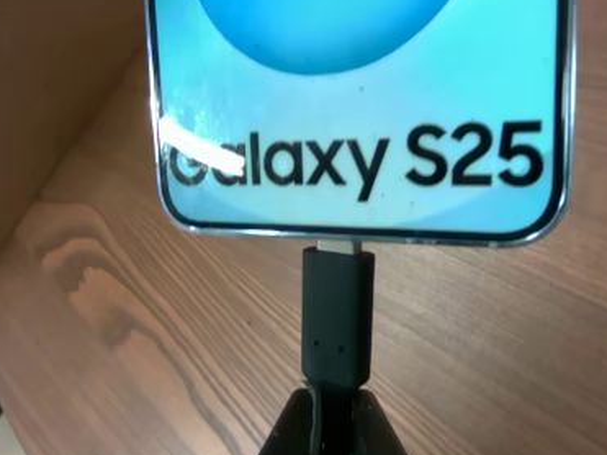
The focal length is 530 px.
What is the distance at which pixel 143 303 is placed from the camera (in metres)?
0.575

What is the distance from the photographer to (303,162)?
80mm

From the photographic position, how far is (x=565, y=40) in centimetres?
6.4

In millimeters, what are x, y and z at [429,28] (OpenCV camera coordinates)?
(17, -27, 70)

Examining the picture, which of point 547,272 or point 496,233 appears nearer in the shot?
point 496,233

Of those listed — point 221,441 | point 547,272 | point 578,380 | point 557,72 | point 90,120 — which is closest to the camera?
point 557,72

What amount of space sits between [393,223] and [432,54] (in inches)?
0.94

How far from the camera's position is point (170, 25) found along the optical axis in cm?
8.5

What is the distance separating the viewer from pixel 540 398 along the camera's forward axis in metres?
0.330

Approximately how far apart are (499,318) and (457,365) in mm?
45

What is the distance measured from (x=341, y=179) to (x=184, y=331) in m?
0.476

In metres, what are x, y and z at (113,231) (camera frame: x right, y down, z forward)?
(-0.228, 0.005, 0.656)

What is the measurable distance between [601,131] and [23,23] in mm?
683

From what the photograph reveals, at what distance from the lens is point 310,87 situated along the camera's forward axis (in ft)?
0.256

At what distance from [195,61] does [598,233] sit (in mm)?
345

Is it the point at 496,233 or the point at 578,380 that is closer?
the point at 496,233

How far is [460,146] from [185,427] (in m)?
0.463

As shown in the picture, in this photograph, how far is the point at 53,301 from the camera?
0.668 meters

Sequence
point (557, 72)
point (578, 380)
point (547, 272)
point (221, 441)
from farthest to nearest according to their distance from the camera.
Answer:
1. point (221, 441)
2. point (547, 272)
3. point (578, 380)
4. point (557, 72)

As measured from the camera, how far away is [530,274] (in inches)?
14.33

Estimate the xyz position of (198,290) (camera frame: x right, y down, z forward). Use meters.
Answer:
(-0.103, 0.063, 0.536)

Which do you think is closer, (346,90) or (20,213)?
(346,90)

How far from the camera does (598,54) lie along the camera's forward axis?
403 millimetres
